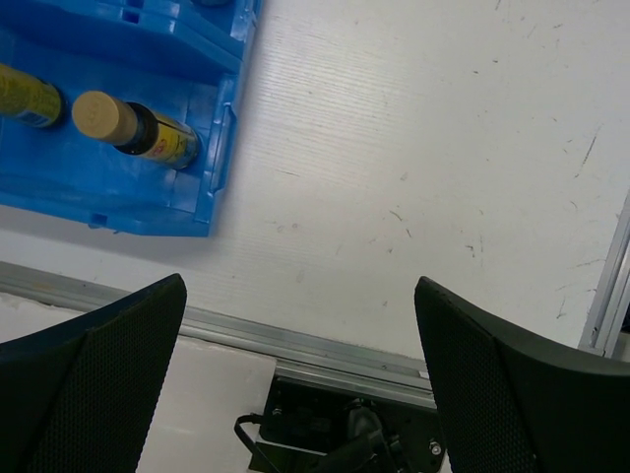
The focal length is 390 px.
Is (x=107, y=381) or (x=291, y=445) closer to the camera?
(x=107, y=381)

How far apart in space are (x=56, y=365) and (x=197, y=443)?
0.39 m

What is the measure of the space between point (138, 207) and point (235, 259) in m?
0.10

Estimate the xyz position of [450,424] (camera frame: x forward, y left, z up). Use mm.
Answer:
(111, -39, -53)

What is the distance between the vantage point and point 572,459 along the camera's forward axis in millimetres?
63

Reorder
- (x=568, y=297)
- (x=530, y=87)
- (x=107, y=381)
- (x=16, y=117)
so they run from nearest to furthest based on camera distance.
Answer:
(x=107, y=381), (x=16, y=117), (x=530, y=87), (x=568, y=297)

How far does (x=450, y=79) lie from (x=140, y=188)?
0.32 m

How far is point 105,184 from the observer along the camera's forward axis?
1.231 ft

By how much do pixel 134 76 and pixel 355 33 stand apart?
215 mm

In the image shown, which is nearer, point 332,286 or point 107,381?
point 107,381

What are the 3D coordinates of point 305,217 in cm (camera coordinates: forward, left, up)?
(38.6, 1.0, 2.5)

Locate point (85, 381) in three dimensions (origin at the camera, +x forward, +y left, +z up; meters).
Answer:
(0.086, 0.052, -0.031)

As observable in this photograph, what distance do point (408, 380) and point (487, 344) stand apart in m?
0.36

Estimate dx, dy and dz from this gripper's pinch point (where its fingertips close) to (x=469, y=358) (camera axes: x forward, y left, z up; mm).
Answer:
(-52, -45, -13)

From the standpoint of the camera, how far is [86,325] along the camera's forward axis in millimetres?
94

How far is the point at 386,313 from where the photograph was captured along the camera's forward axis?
1.314ft

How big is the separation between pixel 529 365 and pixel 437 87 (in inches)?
14.18

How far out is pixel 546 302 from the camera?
1.325 feet

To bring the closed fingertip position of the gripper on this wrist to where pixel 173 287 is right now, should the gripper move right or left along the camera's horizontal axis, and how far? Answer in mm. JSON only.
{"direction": "left", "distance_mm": 45}

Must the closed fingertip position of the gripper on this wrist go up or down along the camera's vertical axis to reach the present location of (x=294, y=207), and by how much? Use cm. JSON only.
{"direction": "up", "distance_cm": 5.1}

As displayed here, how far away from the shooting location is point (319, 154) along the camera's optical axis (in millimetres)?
380

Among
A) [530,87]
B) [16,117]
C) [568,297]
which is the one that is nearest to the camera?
[16,117]

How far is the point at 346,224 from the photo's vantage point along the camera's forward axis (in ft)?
1.27

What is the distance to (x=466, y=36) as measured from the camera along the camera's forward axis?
371 mm

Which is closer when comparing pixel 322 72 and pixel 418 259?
pixel 322 72

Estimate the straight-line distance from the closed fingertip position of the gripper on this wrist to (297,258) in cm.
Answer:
24.2

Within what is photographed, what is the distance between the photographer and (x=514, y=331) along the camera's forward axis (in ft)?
0.31
